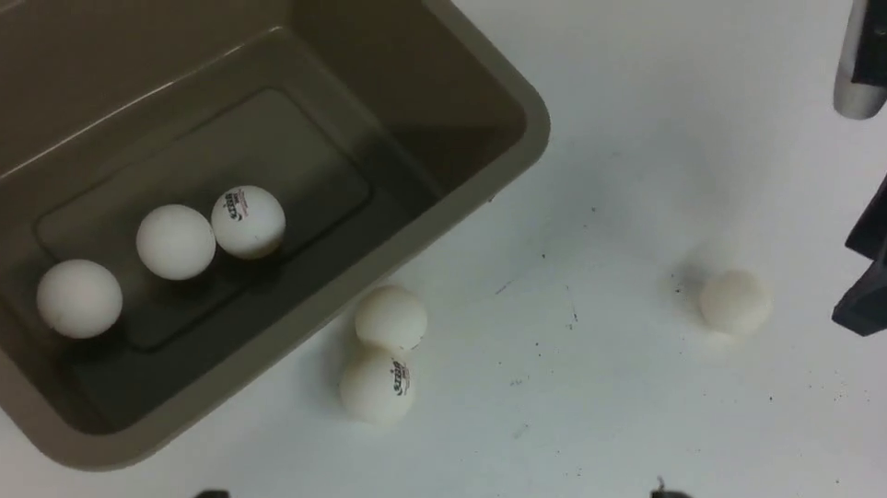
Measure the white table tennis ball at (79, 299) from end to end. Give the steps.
True size ≈ 3.9 cm
Endpoints: (79, 260), (79, 338)
Size in the image = 338 - 260 = 78 px
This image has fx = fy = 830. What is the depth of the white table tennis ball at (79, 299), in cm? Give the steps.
Distance from the camera = focal length * true size / size in the image = 830 * 3.9 / 78 = 41.5 cm
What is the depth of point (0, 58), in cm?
41.1
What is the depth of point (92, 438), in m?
0.338
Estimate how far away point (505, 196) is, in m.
0.540
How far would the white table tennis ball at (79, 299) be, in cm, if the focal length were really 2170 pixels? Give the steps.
Distance from the camera = focal length * true size / size in the image = 2170 * 3.9 / 78 = 108.5 cm
